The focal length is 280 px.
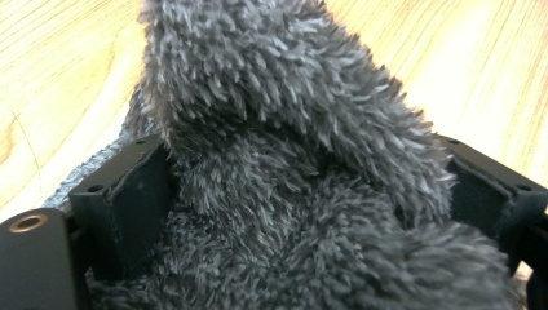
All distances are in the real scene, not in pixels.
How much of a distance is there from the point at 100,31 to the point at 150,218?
0.11 m

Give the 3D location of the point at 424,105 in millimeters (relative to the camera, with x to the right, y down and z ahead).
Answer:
(62, -21, 115)

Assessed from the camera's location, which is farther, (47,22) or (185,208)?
(47,22)

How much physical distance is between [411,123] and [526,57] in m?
0.12

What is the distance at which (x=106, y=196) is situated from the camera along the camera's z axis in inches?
2.29

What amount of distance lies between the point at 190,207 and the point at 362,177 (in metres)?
0.05

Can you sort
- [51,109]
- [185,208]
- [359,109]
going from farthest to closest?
[51,109]
[185,208]
[359,109]

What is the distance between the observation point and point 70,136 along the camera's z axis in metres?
0.11

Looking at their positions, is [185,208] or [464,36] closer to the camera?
[185,208]

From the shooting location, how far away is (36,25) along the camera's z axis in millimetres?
134

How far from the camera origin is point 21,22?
0.13 meters

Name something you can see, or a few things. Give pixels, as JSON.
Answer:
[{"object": "sock", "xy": [291, 129]}]

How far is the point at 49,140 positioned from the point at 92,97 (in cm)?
2.3

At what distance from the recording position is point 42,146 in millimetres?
108

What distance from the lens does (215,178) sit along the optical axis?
0.245 feet

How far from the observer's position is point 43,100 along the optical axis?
11.6 cm

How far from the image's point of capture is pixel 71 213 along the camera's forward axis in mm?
62

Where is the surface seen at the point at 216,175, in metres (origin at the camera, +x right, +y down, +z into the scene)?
(-0.015, 0.005, 0.074)
